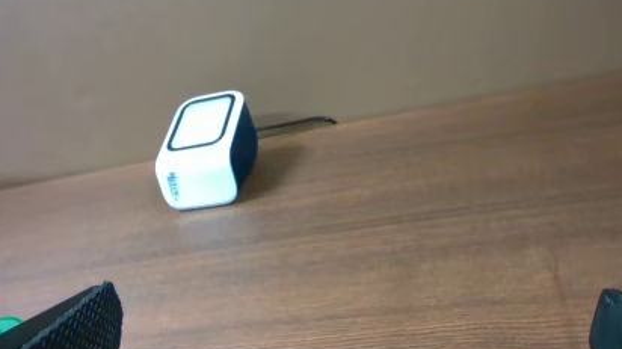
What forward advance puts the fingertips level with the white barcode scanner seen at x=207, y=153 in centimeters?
38.2 cm
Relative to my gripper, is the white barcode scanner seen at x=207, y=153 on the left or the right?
left
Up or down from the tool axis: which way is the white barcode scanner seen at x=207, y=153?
down
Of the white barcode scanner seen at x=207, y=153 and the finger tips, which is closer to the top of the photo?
the white barcode scanner seen at x=207, y=153
